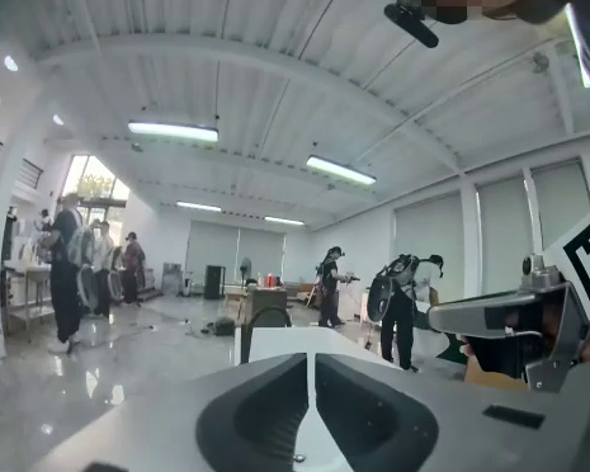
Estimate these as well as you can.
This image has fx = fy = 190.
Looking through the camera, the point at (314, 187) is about 424 cm away.
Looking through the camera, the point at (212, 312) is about 384 cm away.
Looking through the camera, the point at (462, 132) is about 190 cm away.
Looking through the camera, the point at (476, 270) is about 212 cm away.
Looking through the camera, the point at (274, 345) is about 100 cm away.
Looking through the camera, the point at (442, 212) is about 296 cm away.
